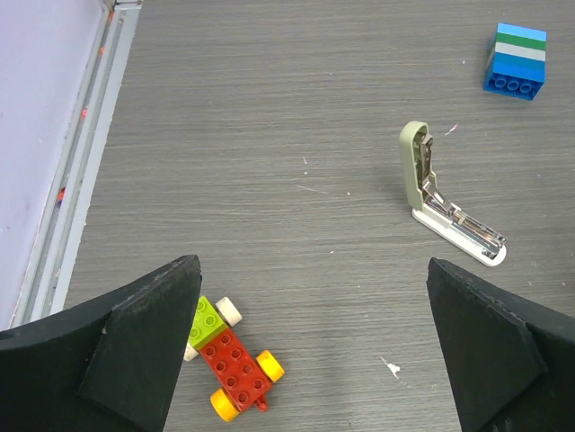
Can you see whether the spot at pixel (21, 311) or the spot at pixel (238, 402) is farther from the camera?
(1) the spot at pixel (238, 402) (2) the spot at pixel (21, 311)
2
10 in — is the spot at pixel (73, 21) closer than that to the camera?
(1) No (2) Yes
1
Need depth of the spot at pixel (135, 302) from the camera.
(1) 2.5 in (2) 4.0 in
2
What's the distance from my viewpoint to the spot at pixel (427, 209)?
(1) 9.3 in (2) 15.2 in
2
